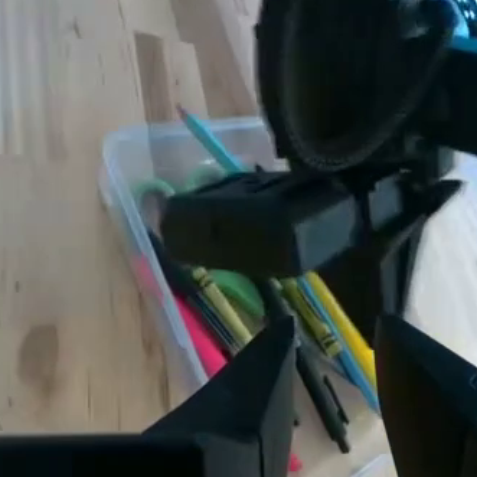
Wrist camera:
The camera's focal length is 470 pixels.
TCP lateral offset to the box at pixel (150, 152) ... 9.5 centimetres left
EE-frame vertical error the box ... 1.4 centimetres up
